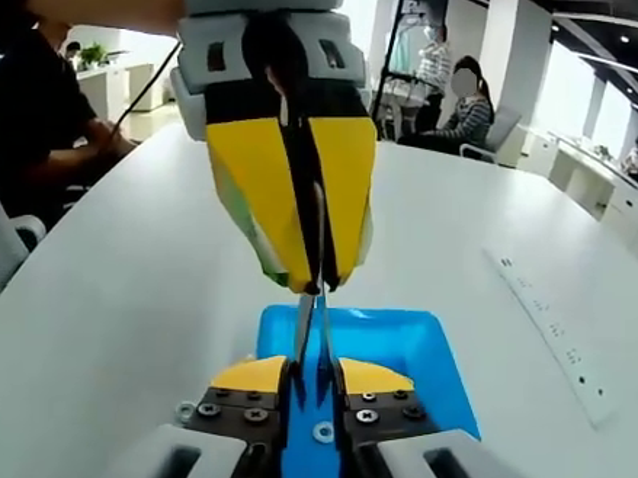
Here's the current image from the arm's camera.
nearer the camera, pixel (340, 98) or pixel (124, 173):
Pixel (340, 98)
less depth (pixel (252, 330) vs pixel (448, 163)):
Pixel (252, 330)
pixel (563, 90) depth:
335.7 cm
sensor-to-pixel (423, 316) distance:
20.3 cm
